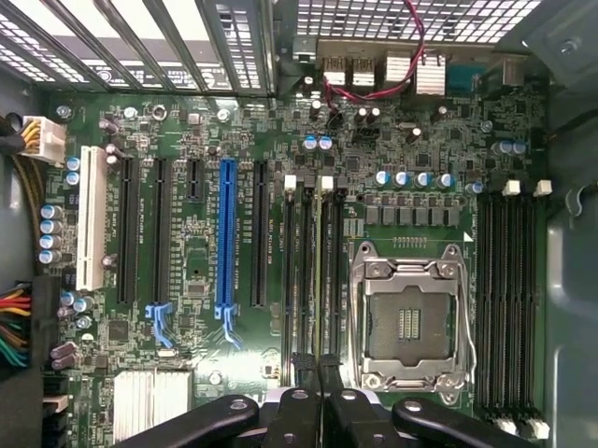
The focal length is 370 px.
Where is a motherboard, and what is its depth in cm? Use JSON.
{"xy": [241, 237], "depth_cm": 23.3}
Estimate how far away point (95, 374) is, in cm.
22.8
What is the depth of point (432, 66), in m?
0.21
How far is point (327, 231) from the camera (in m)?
0.23
